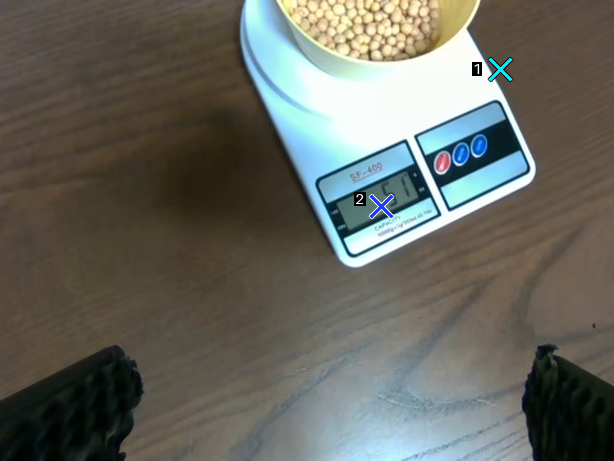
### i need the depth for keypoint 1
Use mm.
Roughly 304 mm.

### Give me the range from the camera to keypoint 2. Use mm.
Roughly 267 mm.

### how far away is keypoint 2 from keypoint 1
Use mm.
Roughly 150 mm.

